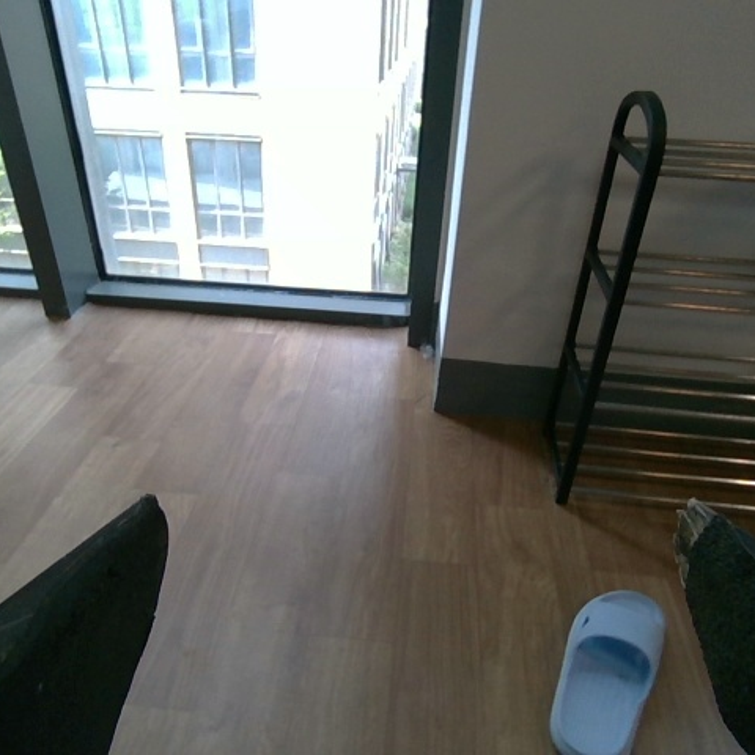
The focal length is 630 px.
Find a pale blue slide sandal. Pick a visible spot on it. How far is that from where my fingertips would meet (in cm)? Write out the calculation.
Where the fingertips would meet: at (415, 518), depth ≈ 10.2 cm
Pale blue slide sandal: at (617, 633), depth ≈ 60.9 cm
Ahead = object depth − fingertip depth = 60.9 − 10.2 = 50.7 cm
Right of the fingertips ≈ 24.2 cm
Down from the fingertips ≈ 22.0 cm
Distance = √(ahead² + right² + down²) = √(50.7² + 24.2² + 22.0²) = 60.3 cm
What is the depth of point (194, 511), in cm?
79.8
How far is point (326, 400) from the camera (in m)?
1.033
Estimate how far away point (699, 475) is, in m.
0.905
